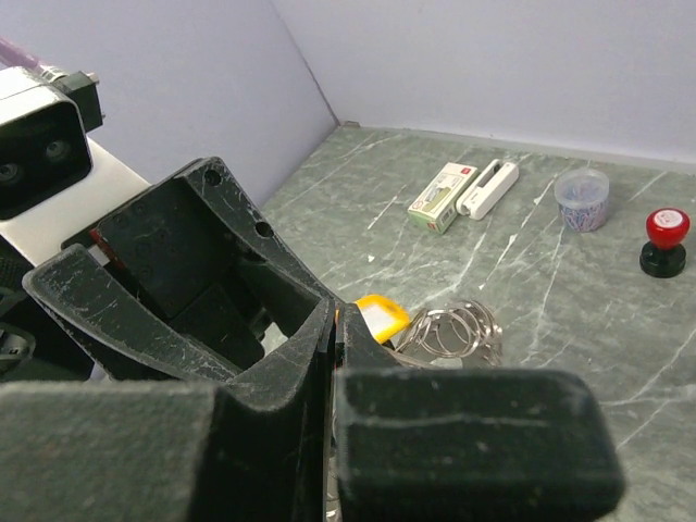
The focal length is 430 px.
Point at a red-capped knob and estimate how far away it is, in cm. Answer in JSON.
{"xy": [668, 225], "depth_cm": 41.5}
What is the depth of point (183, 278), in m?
0.190
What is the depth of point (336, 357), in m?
0.098
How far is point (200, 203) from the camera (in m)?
0.190
